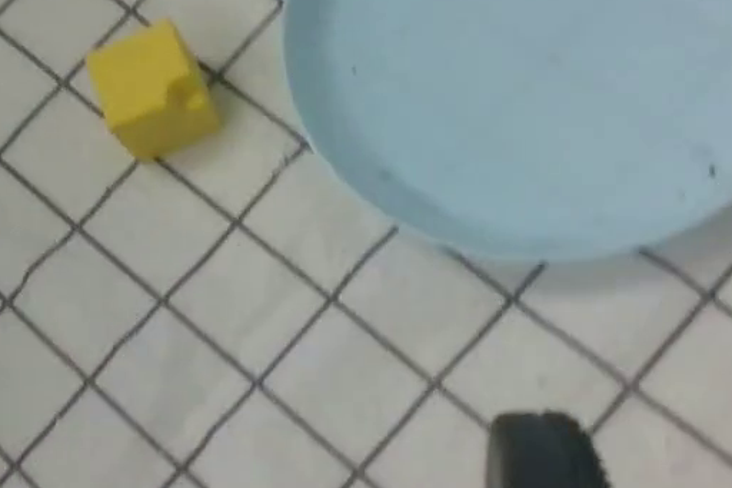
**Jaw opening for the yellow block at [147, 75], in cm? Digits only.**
3.8

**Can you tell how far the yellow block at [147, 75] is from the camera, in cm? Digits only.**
46.7

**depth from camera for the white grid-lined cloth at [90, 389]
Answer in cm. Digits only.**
46.4

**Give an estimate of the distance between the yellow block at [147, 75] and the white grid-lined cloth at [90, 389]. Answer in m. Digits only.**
0.115

